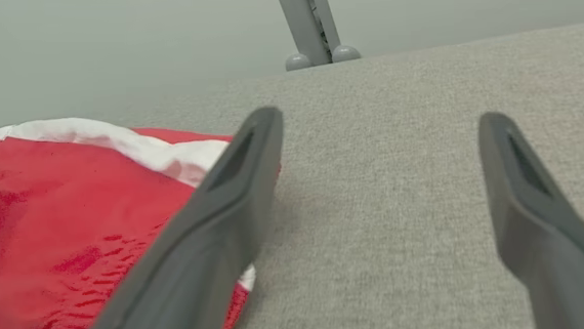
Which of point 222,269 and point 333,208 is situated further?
point 333,208

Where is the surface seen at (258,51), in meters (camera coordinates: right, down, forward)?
(-0.047, -0.158, 0.707)

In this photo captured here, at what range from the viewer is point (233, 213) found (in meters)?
0.085

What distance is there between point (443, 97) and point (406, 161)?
0.211 ft

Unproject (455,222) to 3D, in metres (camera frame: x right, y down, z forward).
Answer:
(0.072, 0.026, 0.217)

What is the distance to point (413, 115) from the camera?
293mm

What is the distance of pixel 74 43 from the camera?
774 mm

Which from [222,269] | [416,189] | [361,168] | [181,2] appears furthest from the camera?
[181,2]

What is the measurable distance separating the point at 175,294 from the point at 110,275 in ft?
0.431

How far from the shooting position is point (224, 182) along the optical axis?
9.1cm

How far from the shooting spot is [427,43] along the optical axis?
0.638m

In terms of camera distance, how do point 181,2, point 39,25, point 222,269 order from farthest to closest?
point 39,25
point 181,2
point 222,269

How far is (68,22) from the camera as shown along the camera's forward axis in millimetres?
753

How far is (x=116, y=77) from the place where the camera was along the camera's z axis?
31.31 inches

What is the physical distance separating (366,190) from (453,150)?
51 mm

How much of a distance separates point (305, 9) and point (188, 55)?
19.0cm

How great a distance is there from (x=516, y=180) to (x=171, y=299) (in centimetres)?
5.5

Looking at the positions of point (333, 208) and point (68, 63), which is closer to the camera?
point (333, 208)

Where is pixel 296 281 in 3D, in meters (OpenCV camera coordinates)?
(0.003, 0.050, 0.227)

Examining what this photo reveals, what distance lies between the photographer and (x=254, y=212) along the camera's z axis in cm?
8.9

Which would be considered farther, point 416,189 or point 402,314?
point 416,189

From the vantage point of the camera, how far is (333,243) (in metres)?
0.235

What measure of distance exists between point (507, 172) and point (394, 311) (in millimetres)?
129
